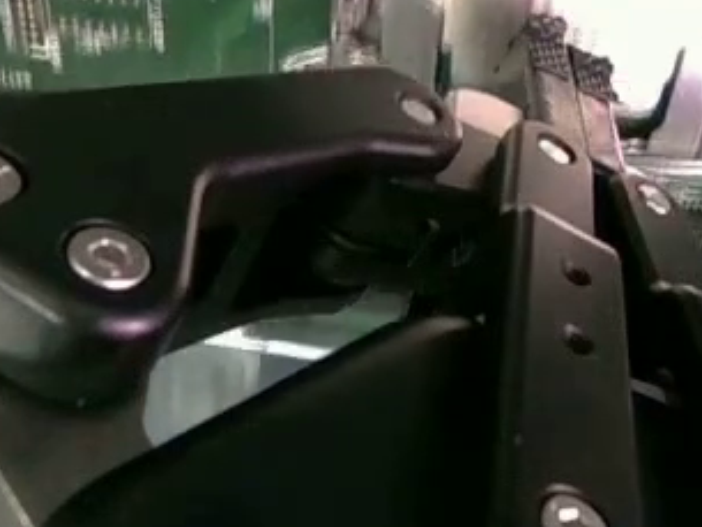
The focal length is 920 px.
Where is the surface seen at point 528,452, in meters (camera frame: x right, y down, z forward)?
(0.013, 0.014, 0.068)

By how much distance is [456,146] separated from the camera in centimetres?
11.1

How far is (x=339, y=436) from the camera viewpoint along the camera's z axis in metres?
0.07

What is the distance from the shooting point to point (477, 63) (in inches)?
6.24

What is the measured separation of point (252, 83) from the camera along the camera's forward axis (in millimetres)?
103

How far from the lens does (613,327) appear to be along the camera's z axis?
3.37 inches

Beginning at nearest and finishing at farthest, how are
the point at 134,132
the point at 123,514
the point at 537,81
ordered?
the point at 123,514 < the point at 134,132 < the point at 537,81

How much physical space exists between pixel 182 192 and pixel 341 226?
0.03m

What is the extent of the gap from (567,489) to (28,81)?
15.7 centimetres

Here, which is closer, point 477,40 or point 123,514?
point 123,514

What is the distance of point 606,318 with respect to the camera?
0.09 m

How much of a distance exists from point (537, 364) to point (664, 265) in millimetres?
37

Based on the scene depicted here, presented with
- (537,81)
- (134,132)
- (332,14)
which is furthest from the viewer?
(332,14)

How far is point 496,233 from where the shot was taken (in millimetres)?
99

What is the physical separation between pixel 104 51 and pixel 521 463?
0.465ft

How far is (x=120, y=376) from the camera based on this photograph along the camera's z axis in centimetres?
7.6

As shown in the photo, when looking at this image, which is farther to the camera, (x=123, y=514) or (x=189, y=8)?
(x=189, y=8)

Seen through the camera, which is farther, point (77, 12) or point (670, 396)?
point (77, 12)

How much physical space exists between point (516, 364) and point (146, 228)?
33 millimetres

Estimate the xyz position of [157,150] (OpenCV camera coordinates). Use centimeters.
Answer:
(-1.8, -1.1, 8.7)

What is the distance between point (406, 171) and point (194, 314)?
0.094 ft

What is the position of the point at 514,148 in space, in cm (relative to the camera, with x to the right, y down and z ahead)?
(2.0, -1.4, 11.2)

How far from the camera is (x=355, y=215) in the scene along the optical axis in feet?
0.35
